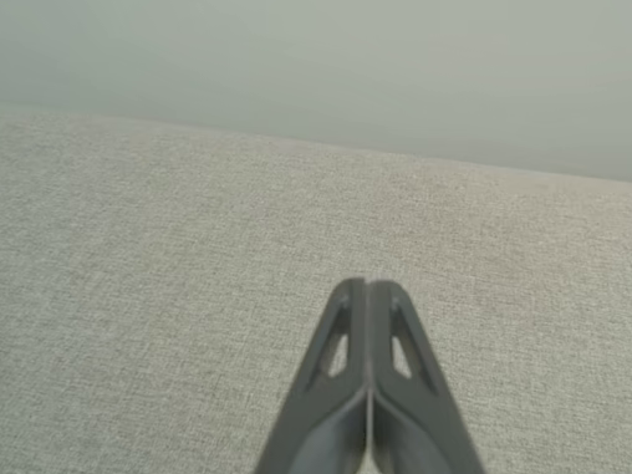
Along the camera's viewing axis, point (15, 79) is 78 cm out.
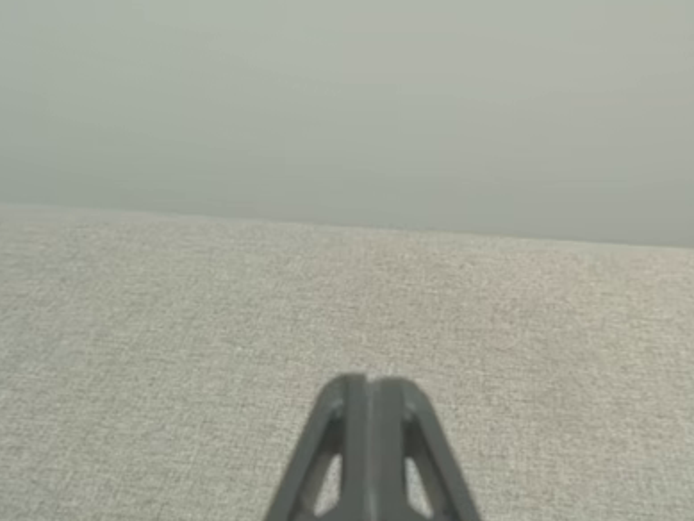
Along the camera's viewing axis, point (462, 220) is 73 cm out.
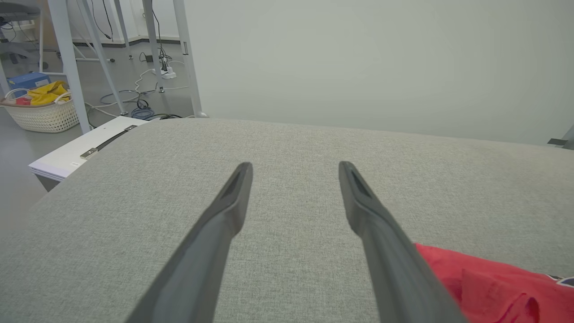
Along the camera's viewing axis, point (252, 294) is 19 cm out.
